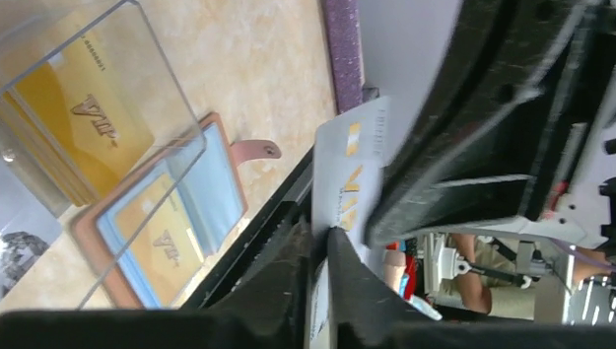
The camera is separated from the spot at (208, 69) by 36.0 cm.
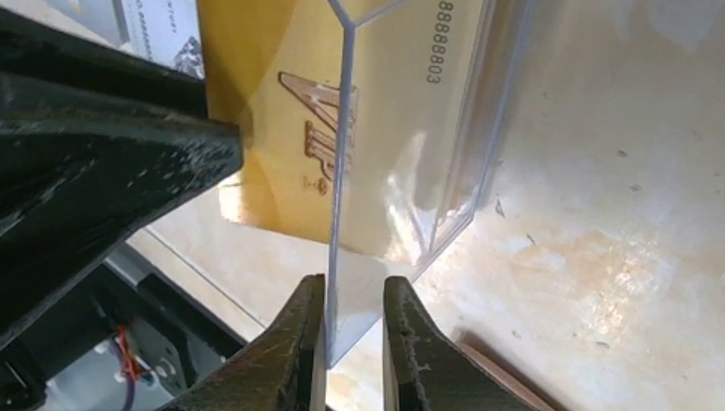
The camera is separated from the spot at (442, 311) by 21.6 cm.
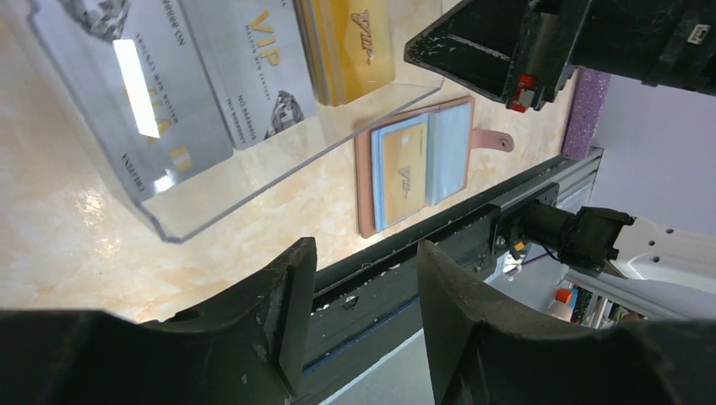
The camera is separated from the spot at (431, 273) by 10.9 cm.
